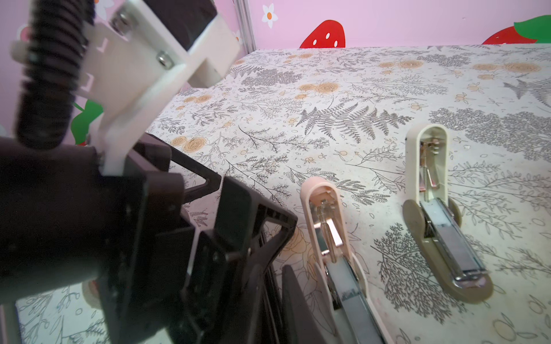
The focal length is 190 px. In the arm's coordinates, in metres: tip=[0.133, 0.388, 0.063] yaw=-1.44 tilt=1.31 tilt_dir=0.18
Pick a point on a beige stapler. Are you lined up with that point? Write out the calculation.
Beige stapler: pixel (431, 211)
Where the gripper would land if lowered straight down: (270, 277)
Gap right in the picture: about 0.115 m
Gap up in the picture: about 0.048 m
Picture right, in the arm's axes = (cos(yaw), sin(yaw)) = (cos(-1.44), sin(-1.44)) = (0.130, -0.991)
Picture up, in the arm's axes = (-sin(yaw), cos(yaw)) = (0.991, 0.130)
Move = gap right * picture right + gap up * picture up = 0.115 * (0.130, -0.991) + 0.048 * (0.991, 0.130) = (0.063, -0.108) m
Target = tip + move = (0.133, 0.388) + (0.063, -0.108) = (0.196, 0.280) m
Length of the move = sqrt(0.063^2 + (-0.108)^2) = 0.125 m
Lined up (within 0.02 m)? 0.125 >= 0.02, so no
